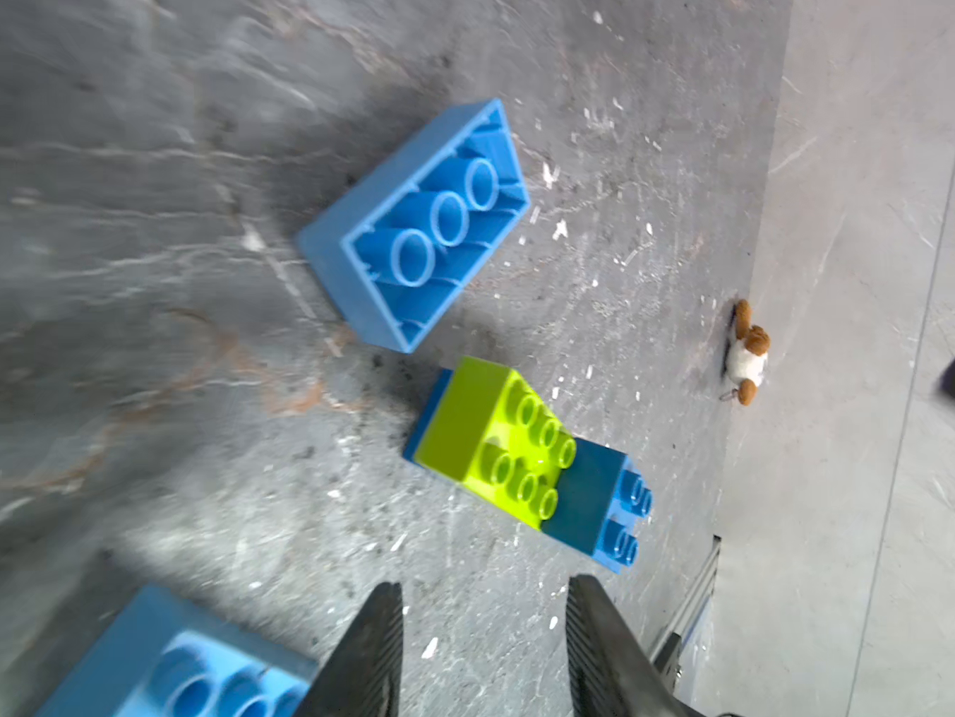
Input: From the camera's view, to catch the small blue brick at (602, 489) before it topples sideways into the chunky blue plastic brick at (404, 239), put the support on its left or right side?
Output: Left.
Input: Would nudging the small blue brick at (602, 489) rightward in the camera's view give it more room from the chunky blue plastic brick at (404, 239)?
Output: Yes.
Input: If the image were displayed upside down on a monitor, which of the chunky blue plastic brick at (404, 239) or the lime-green long plastic brick at (494, 442) would a viewer see further up the screen?
Output: The lime-green long plastic brick.
